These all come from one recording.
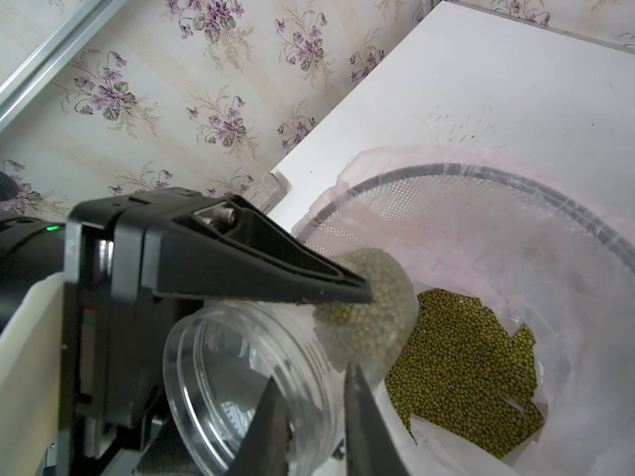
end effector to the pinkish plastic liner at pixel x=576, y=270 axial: 7 centimeters
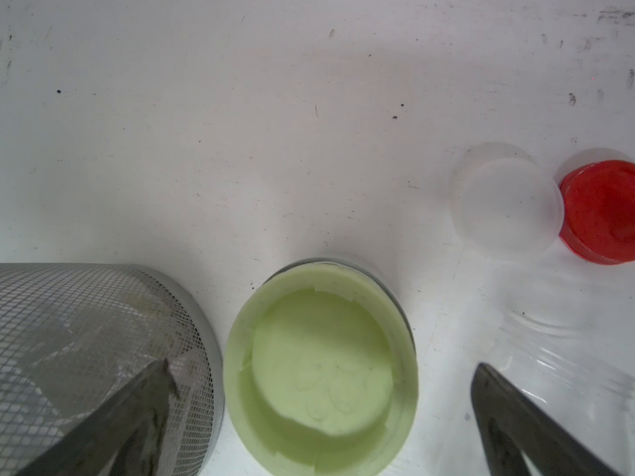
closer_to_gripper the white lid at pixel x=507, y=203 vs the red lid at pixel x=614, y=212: the white lid
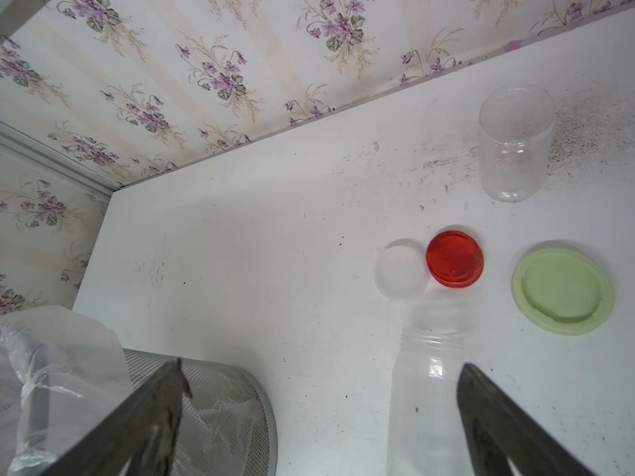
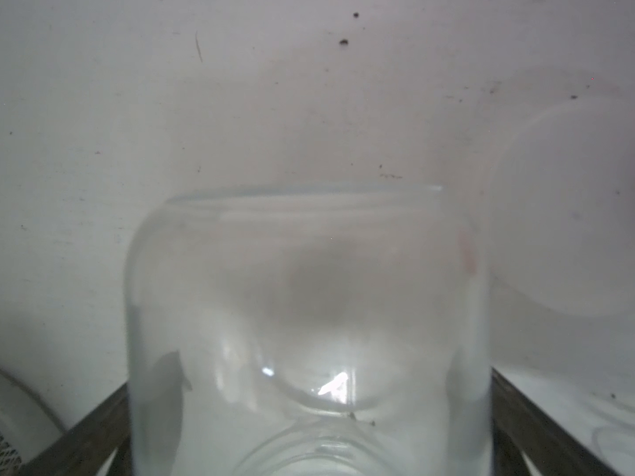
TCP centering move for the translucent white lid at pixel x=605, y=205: right by 10 centimeters, up by 4 centimeters
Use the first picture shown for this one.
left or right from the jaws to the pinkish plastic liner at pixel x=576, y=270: right
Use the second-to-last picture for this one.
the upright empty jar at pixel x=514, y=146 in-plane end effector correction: right by 18 centimeters, up by 2 centimeters
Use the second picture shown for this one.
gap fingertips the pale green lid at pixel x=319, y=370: 3 centimeters
